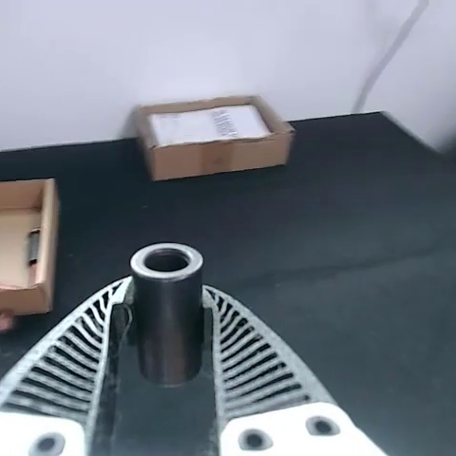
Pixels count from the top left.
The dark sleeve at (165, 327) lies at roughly 11.9 centimeters from the camera.
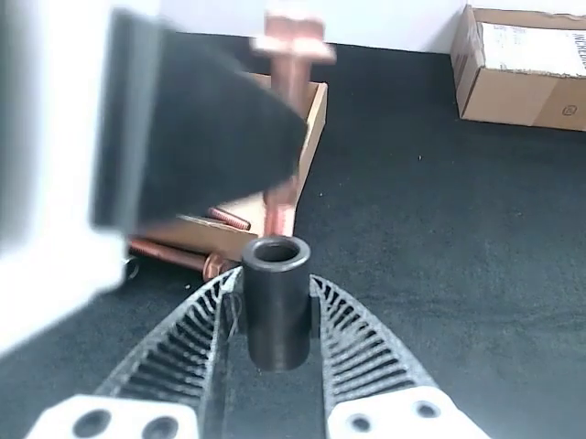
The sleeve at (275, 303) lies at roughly 11.5 centimeters from the camera.
